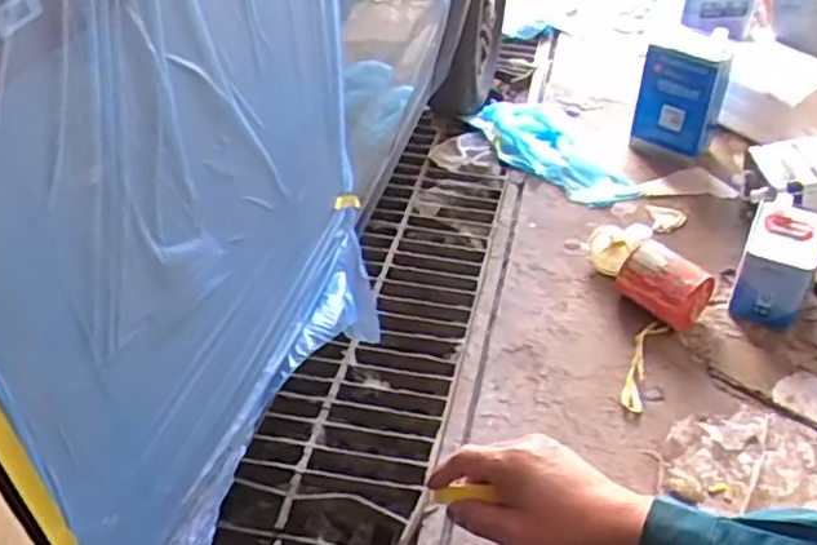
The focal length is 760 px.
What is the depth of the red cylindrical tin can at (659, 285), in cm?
131.4
